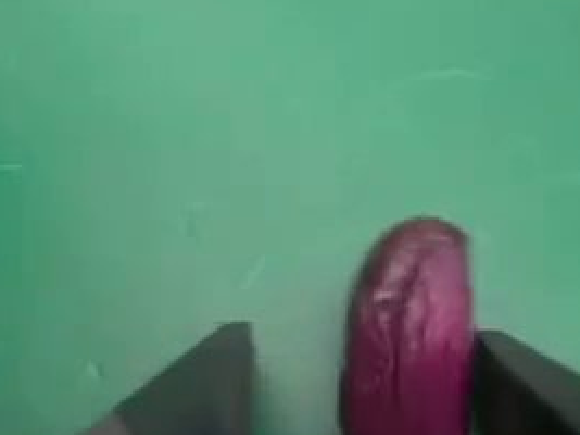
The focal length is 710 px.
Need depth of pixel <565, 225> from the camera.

approximately 12.5 cm

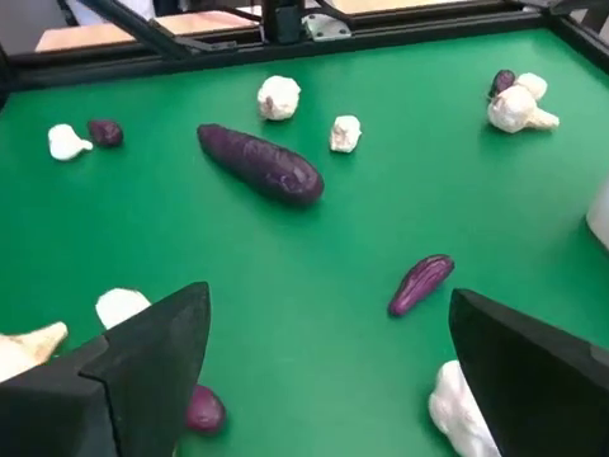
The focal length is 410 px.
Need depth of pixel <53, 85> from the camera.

approximately 51.7 cm

